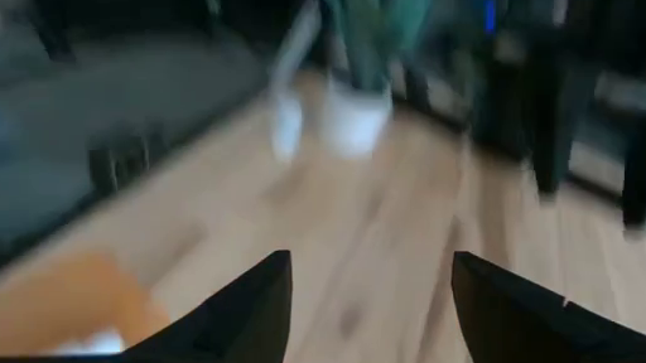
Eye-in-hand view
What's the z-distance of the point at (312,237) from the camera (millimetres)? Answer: The camera is 423 millimetres from the point at (312,237).
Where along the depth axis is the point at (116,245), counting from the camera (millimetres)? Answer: About 355 millimetres from the camera.
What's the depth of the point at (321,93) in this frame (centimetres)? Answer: Around 68.1 centimetres.
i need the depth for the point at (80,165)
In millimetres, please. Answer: 413 millimetres.
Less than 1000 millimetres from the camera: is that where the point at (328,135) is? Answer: Yes.
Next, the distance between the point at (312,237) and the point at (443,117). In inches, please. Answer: roughly 15.4 inches
